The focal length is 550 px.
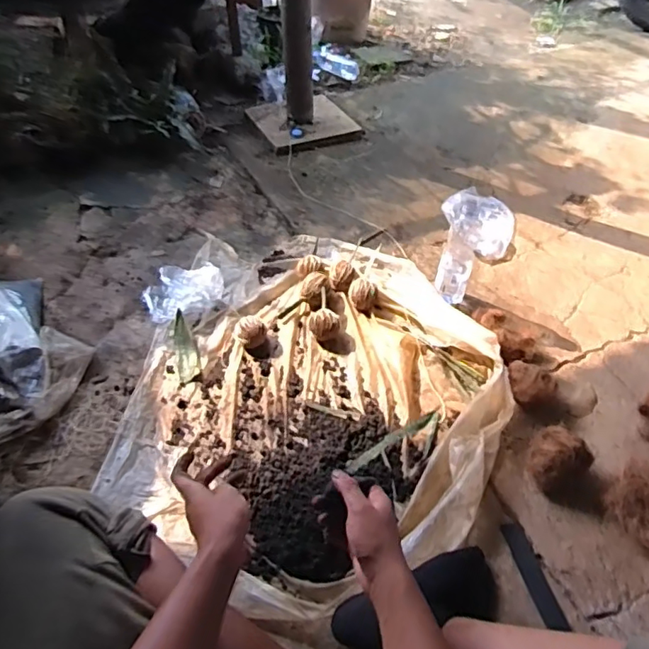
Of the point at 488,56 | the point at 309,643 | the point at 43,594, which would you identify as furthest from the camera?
the point at 488,56

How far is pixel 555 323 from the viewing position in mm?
1155

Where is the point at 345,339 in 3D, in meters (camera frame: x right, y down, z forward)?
(0.043, 0.030, 1.113)

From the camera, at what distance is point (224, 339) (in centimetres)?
112.4

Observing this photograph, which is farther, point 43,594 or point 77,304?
point 77,304

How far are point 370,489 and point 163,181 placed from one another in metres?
1.198

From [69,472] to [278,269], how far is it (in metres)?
0.617

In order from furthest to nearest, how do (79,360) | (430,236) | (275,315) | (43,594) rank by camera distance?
(430,236)
(275,315)
(79,360)
(43,594)

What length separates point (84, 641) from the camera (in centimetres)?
52.3

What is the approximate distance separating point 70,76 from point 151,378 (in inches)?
37.84

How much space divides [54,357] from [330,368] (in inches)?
20.71

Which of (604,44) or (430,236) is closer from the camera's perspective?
(430,236)

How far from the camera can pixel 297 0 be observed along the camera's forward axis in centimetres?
151.0

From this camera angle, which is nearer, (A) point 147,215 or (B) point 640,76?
(A) point 147,215

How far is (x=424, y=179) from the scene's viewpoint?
5.264 ft

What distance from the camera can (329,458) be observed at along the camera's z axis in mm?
924

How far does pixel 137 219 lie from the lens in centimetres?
142.4

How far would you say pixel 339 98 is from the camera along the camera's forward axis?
1931mm

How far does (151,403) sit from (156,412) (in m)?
0.024

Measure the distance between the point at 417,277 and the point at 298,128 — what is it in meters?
0.760

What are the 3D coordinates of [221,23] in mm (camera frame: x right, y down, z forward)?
(-393, -1148, 2084)

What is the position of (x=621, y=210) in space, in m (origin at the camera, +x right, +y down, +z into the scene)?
(0.802, -0.309, 1.477)

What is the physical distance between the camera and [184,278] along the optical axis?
1167 millimetres
